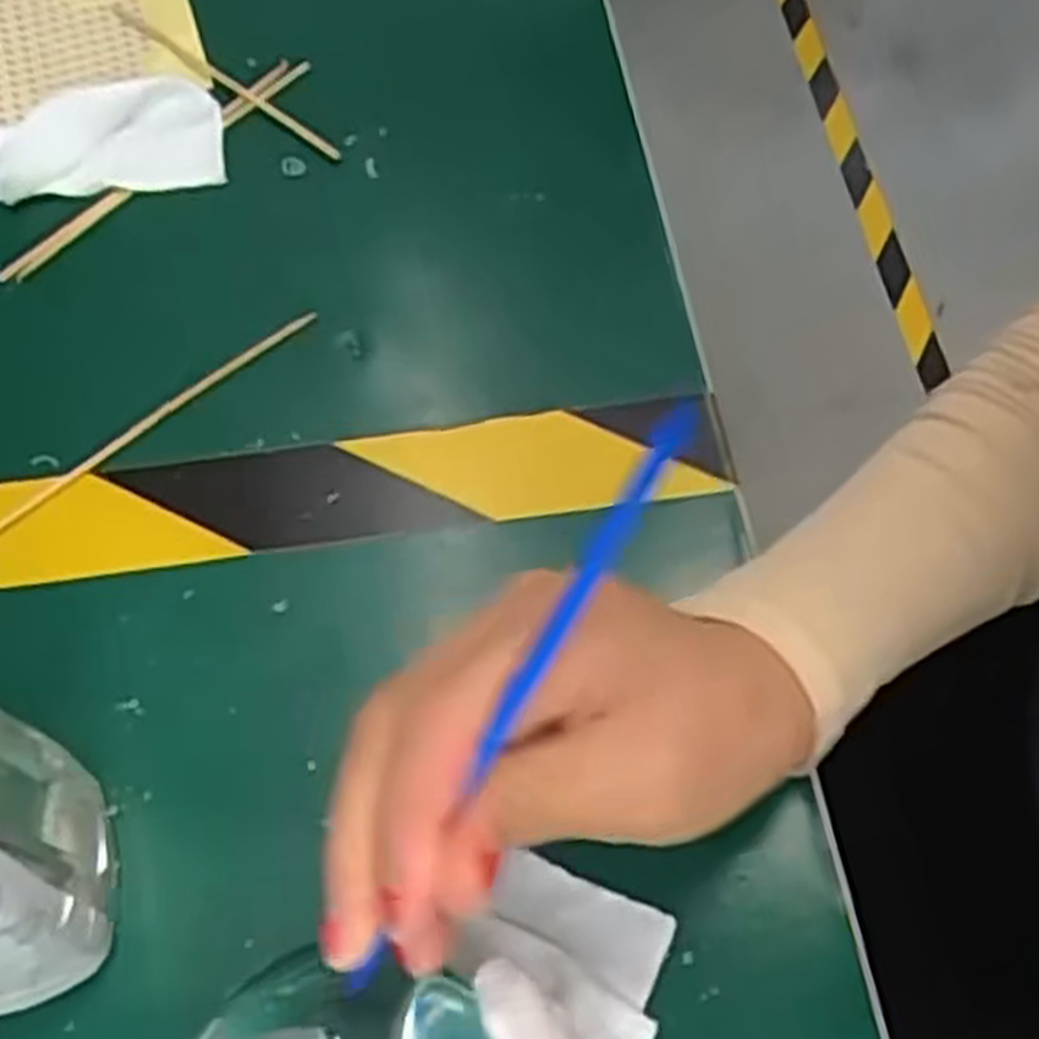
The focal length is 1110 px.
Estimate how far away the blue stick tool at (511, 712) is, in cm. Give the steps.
Opposite edges: (691, 401), (350, 981)
Real size across the view ≈ 12.6 cm
Apparent size = √((691 - 350)² + (981 - 401)²) = 673 px
Depth = focal length × real size / apparent size = 1110 × 12.6 / 673 = 20.8 cm
